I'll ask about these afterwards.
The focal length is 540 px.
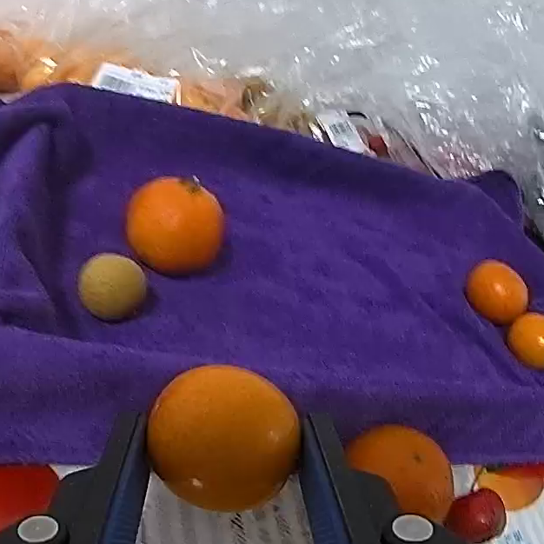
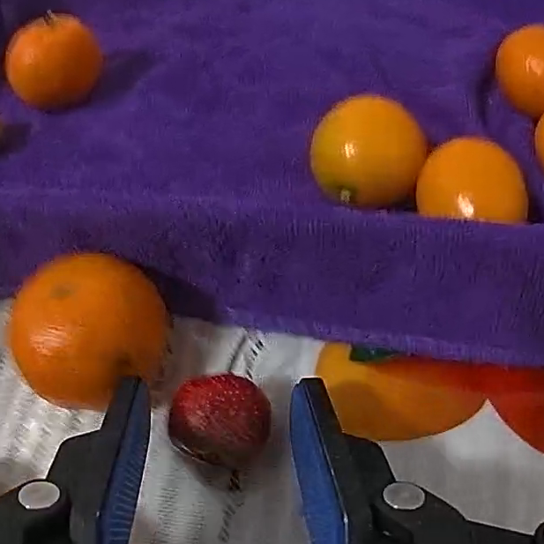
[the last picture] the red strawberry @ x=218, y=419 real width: 2 centimeters.
